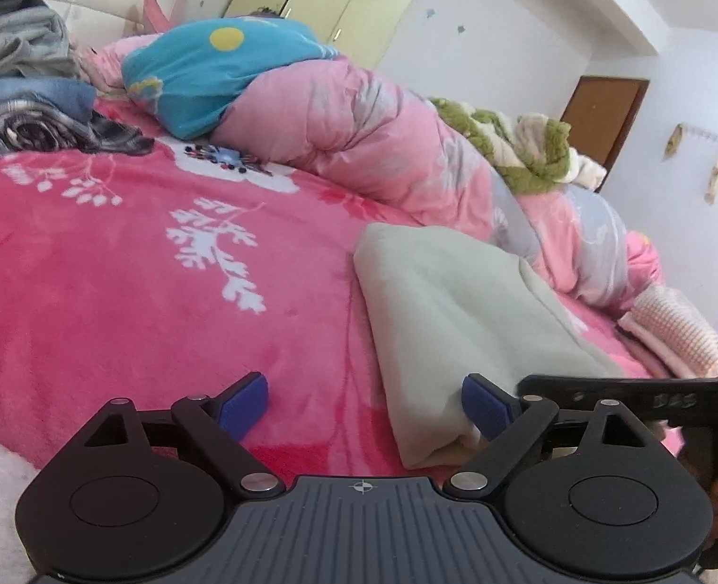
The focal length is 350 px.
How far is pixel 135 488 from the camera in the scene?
0.05 metres

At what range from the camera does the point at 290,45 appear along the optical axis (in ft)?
1.66

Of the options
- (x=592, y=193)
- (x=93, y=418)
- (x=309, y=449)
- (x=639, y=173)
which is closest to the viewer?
(x=93, y=418)

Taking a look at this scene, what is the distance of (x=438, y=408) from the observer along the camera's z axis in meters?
0.15

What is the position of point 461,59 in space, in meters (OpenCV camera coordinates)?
(0.765, -1.760, 2.200)

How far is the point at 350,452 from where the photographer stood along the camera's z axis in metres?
0.15

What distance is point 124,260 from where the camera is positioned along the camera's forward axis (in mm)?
176

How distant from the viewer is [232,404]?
106 millimetres

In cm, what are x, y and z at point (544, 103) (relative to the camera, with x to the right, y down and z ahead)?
(154.5, -159.0, 238.1)

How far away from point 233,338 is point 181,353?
0.102 feet

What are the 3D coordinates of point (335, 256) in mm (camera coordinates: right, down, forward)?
(-22, -32, 327)

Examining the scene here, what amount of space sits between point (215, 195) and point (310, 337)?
20.6 cm

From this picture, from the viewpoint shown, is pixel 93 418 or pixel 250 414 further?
pixel 250 414

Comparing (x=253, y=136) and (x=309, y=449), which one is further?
(x=253, y=136)

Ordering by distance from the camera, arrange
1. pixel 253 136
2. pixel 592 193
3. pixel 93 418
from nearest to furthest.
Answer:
pixel 93 418 → pixel 253 136 → pixel 592 193

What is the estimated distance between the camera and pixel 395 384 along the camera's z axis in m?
0.17

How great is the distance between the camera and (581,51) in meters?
2.14

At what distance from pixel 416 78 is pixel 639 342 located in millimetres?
2330

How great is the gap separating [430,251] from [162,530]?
256 mm

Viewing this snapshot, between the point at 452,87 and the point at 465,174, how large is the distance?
86.95 inches

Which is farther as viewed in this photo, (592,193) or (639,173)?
(639,173)

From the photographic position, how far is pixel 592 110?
6.794 ft

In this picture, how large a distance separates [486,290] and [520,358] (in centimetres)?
6.5
